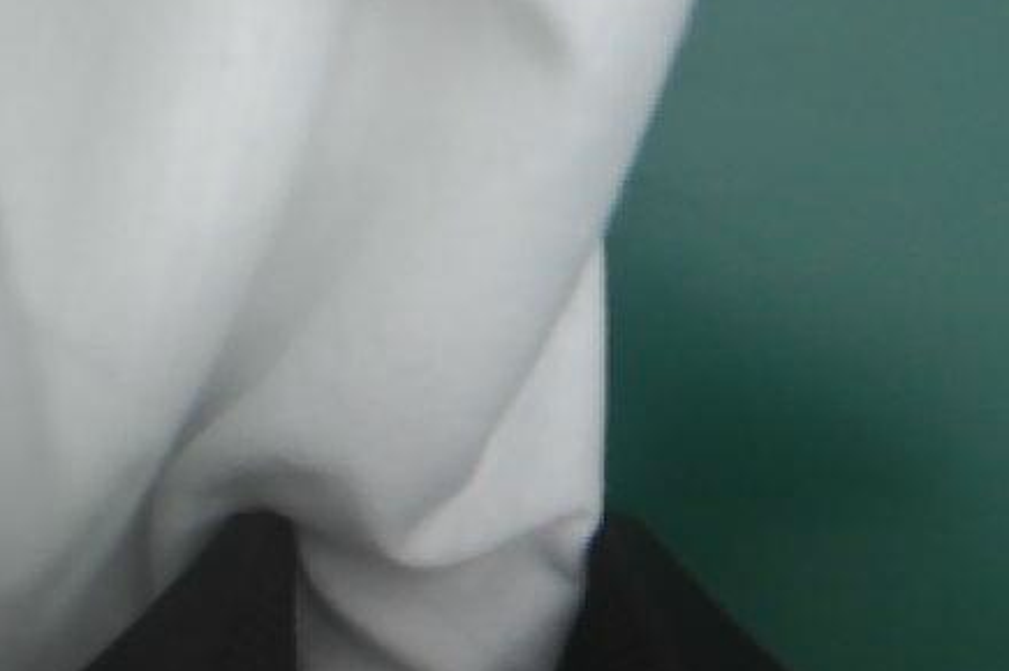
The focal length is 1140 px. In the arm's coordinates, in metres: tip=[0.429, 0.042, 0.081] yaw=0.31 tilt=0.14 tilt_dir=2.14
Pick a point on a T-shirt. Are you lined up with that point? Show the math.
T-shirt: pixel (158, 151)
Going straight down, the gripper lands at: (434, 596)
Gap right in the picture: about -0.027 m
Gap up in the picture: about 0.047 m
Picture right, in the arm's axes = (cos(yaw), sin(yaw)) = (cos(0.31), sin(0.31)) = (0.952, 0.305)
Picture up, in the arm's axes = (-sin(yaw), cos(yaw)) = (-0.305, 0.952)
Move = gap right * picture right + gap up * picture up = -0.027 * (0.952, 0.305) + 0.047 * (-0.305, 0.952) = (-0.040, 0.037) m
New position = tip + move = (0.429, 0.042) + (-0.040, 0.037) = (0.389, 0.079) m
Distance to move = sqrt((-0.040)^2 + 0.037^2) = 0.054 m
Lined up (within 0.02 m)? 0.054 >= 0.02, so no
